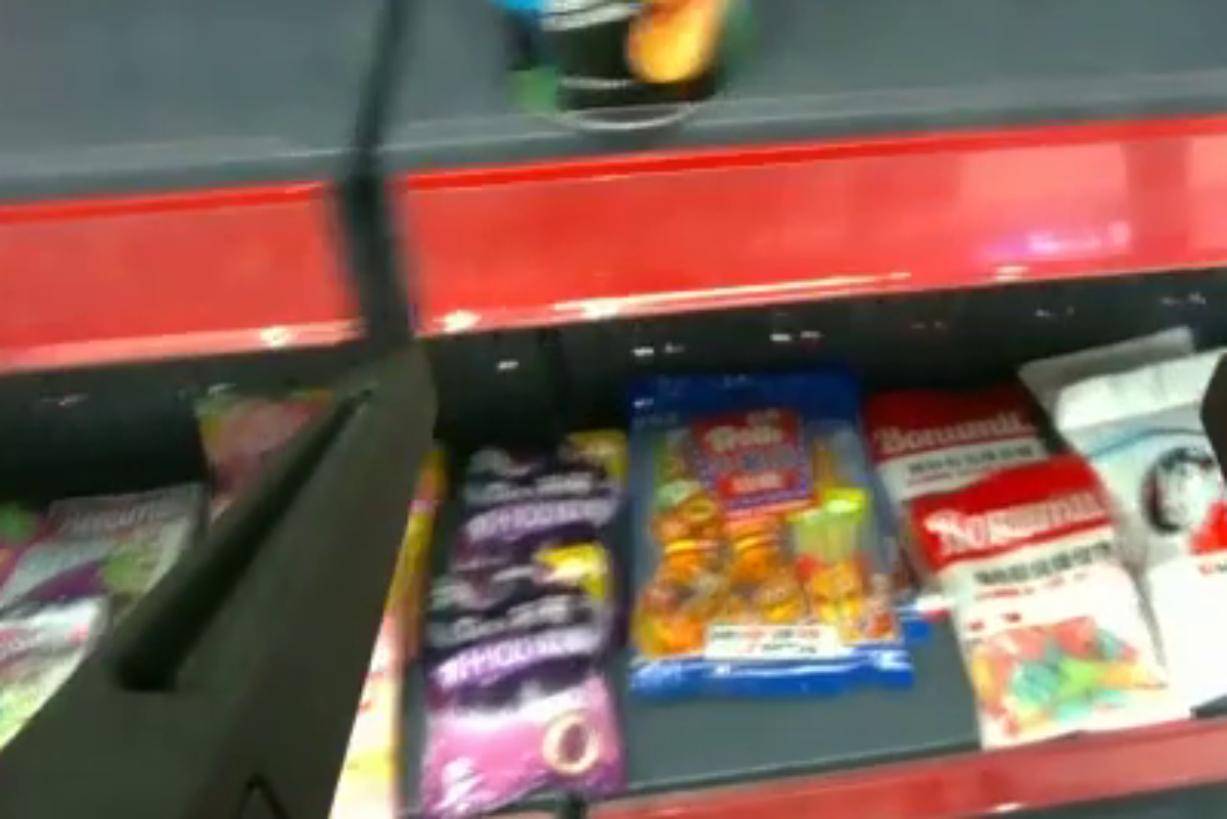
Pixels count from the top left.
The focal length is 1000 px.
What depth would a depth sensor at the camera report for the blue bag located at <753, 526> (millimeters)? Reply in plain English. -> That's 614 mm.
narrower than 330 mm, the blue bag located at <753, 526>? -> Yes.
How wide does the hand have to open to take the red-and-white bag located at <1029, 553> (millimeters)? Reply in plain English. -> Close to 112 mm.
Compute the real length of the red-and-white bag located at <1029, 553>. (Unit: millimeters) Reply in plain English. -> I'd put the red-and-white bag located at <1029, 553> at 159 mm.
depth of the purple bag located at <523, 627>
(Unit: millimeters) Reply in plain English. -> Estimated at 588 mm.
